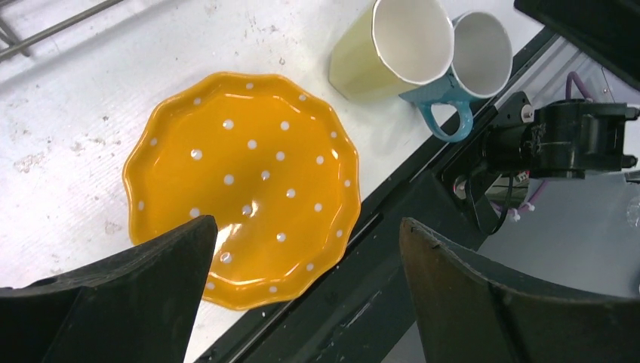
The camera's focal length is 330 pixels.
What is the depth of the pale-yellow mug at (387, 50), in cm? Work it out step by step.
Real span ~ 11.3 cm
Edges: (333, 50), (453, 50)
Span in pixels = 453 - 333 = 120 px
Depth = focal length * real span / span in pixels = 330 * 11.3 / 120 = 31.1 cm
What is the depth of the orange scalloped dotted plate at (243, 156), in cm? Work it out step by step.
Real span ~ 19.3 cm
Edges: (146, 127), (344, 249)
Span in pixels = sqrt((344 - 146)**2 + (249 - 127)**2) = 233 px
Depth = focal length * real span / span in pixels = 330 * 19.3 / 233 = 27.3 cm
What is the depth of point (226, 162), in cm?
27.3
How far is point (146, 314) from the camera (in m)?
0.09
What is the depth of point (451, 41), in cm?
27.9
